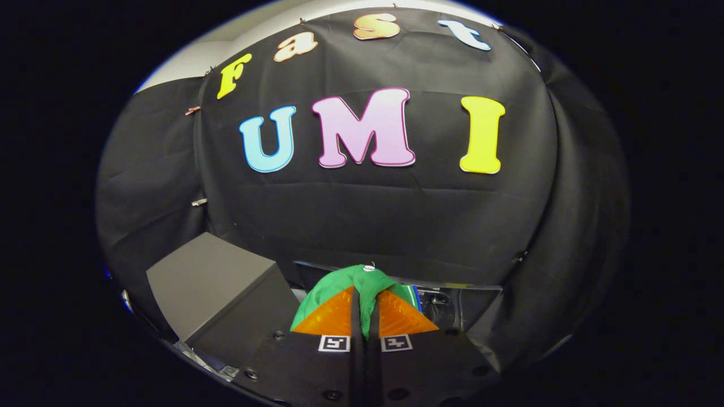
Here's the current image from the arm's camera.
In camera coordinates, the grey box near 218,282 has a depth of 243 millimeters.
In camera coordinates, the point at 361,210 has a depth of 742 millimeters.
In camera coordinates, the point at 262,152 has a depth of 704 millimeters.
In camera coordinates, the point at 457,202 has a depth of 631 millimeters.
